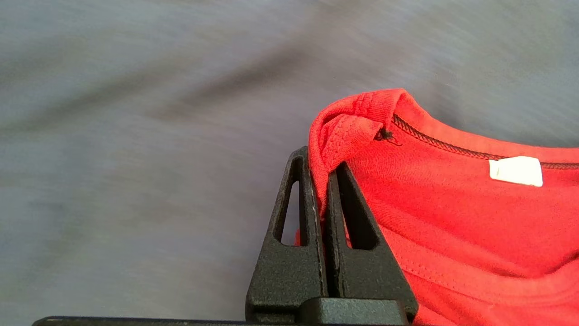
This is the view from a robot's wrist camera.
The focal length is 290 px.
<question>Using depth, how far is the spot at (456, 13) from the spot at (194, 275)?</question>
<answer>Straight line: 0.229 meters.</answer>
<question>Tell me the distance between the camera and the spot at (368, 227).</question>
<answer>I'd estimate 0.090 meters.</answer>
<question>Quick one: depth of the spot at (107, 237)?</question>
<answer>Its depth is about 0.132 meters.</answer>
